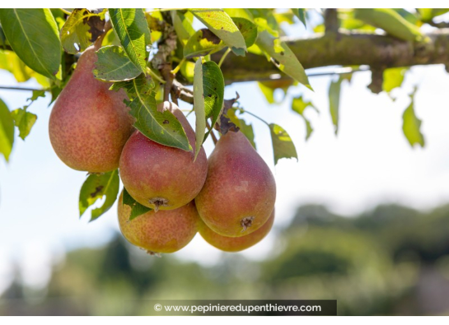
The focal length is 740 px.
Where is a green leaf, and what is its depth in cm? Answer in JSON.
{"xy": [198, 104], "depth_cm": 56.5}
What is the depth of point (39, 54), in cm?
59.3
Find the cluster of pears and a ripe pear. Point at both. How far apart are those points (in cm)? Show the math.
Cluster of pears: pixel (164, 171), depth ≈ 58.8 cm
Ripe pear: pixel (89, 121), depth ≈ 61.1 cm
Gap across the image ≈ 7.5 cm
Depth gap = 61.1 - 58.8 = 2.3 cm
Total distance = √(gap across the image² + depth gap²) = √(7.5² + 2.3²) = 7.8 cm
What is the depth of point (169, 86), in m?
0.67
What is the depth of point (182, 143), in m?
0.58
